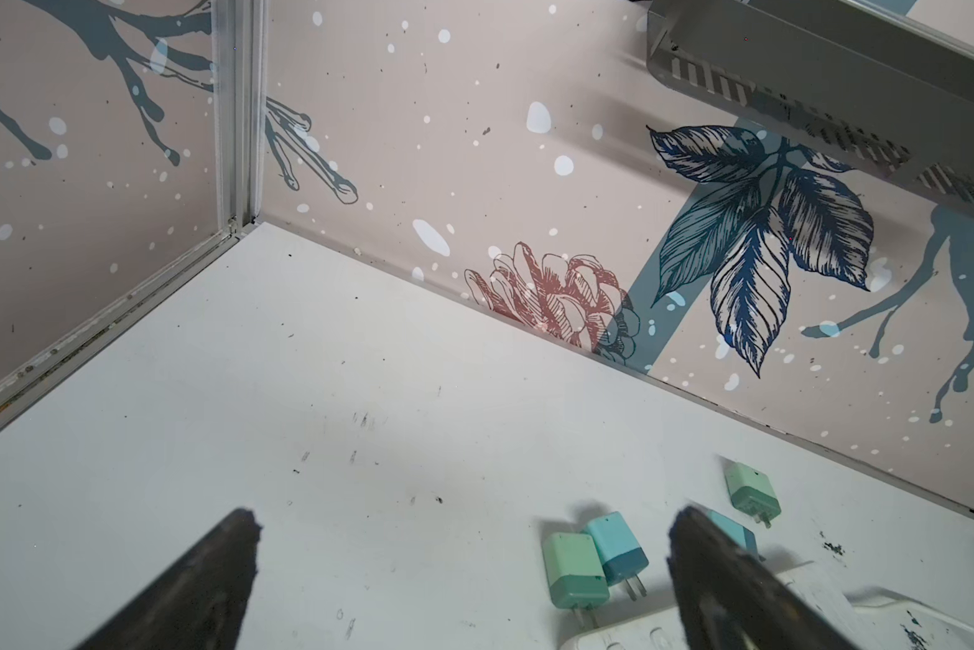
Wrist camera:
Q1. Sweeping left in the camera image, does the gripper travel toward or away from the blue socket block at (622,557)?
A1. away from

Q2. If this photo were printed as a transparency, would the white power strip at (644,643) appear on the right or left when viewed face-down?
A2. left

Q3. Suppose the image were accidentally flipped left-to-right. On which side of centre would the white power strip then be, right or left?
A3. left

